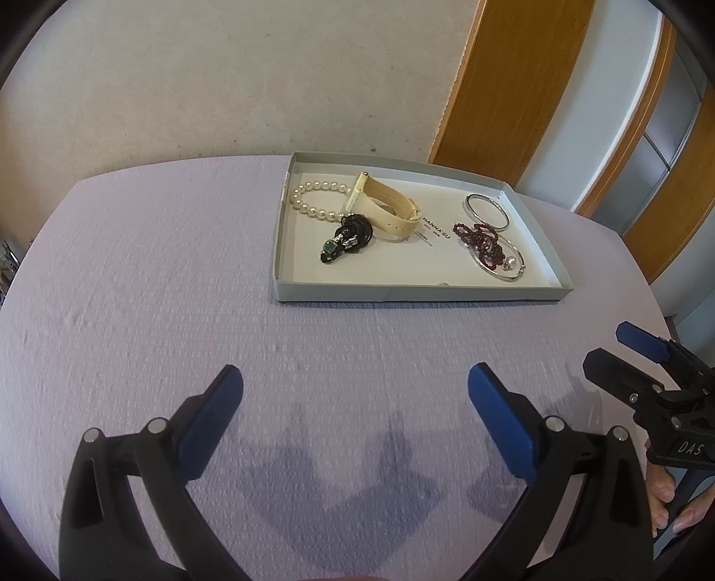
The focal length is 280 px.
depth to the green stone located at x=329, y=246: 22.1cm
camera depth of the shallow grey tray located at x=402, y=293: 20.0cm
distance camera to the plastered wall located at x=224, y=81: 23.5cm
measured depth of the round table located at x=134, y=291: 17.9cm
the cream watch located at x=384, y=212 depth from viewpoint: 22.8cm
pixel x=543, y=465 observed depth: 4.9cm
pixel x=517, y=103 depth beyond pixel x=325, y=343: 7.0cm
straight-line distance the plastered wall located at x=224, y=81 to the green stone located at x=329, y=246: 26.7cm
